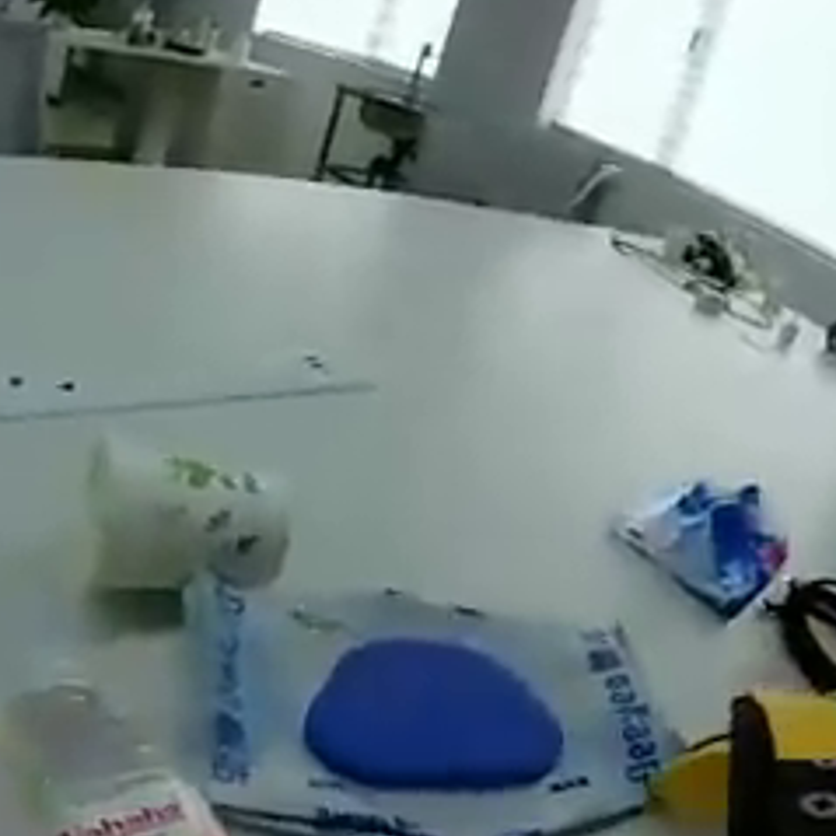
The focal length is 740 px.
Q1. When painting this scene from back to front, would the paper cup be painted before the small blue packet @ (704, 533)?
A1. no

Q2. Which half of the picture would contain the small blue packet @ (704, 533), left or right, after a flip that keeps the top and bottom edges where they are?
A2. left

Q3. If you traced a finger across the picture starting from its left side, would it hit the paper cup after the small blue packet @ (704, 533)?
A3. no

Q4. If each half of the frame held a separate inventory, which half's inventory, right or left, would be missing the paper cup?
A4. right

